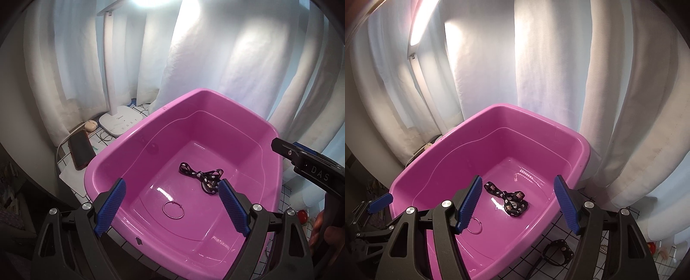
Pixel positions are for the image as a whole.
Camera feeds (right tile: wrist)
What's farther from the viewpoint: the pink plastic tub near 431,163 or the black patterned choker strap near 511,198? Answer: the black patterned choker strap
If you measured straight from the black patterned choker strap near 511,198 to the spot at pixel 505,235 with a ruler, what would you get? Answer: 3.9in
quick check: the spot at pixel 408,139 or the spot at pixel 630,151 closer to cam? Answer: the spot at pixel 630,151
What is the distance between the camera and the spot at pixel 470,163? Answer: 13.0in
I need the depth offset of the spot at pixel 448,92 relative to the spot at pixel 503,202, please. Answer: 5.3in
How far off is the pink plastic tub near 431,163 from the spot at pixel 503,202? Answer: 8.2in
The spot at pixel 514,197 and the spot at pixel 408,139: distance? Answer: 21.2in
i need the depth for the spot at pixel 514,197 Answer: 12.5in
